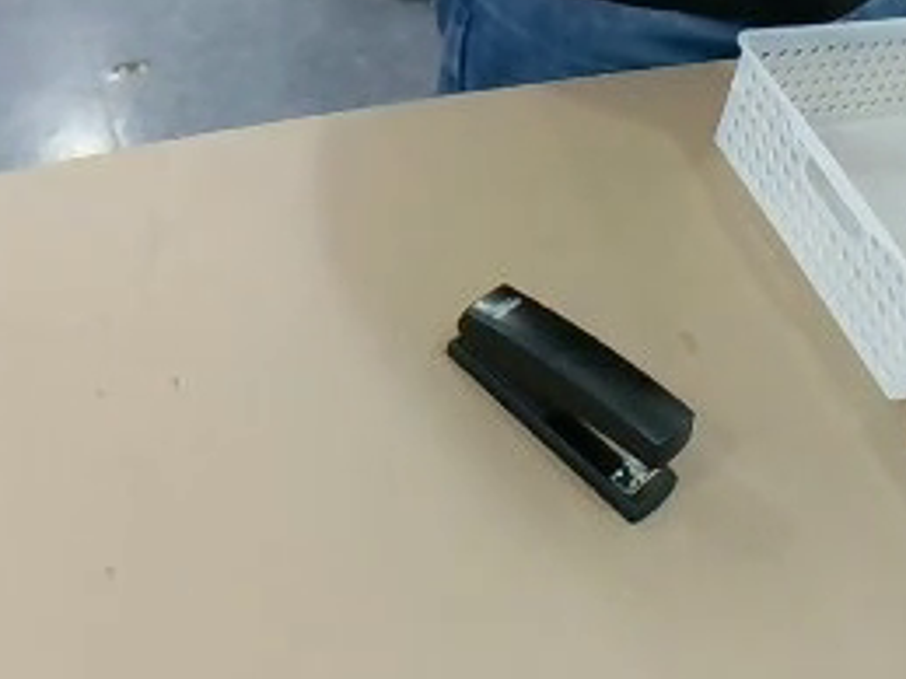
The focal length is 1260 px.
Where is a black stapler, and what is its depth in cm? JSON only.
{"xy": [578, 393], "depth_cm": 53.6}
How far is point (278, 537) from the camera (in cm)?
50.8
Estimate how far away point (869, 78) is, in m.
0.72
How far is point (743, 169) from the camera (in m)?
0.69
